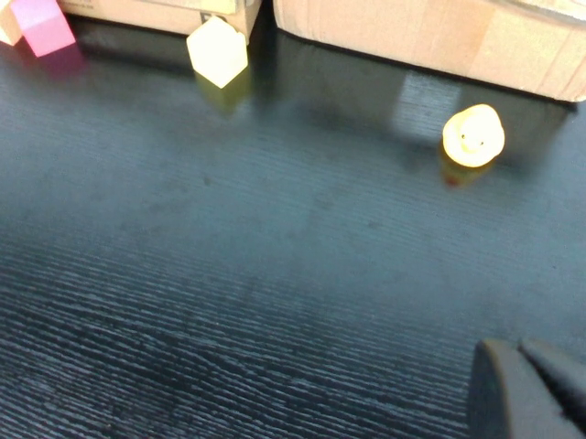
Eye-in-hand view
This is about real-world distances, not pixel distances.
Determine the distance from the spot at pixel x=330, y=83 to the spot at pixel x=363, y=58.
roughly 4.1 centimetres
Estimate depth: the spot at pixel x=330, y=83.
roughly 48.8 centimetres
What's the distance from my viewpoint to the spot at pixel x=363, y=58?
roughly 50.1 centimetres
The spot at pixel x=207, y=347 to the spot at pixel x=152, y=383, how far?
roughly 4.4 centimetres
Distance of the spot at pixel x=21, y=126 from the lens?
roughly 47.1 centimetres
How far away does the spot at pixel x=234, y=400 sit from the point where this was shot?
roughly 38.4 centimetres
Tell me the distance between the camera and the spot at pixel x=152, y=383.
roughly 38.8 centimetres
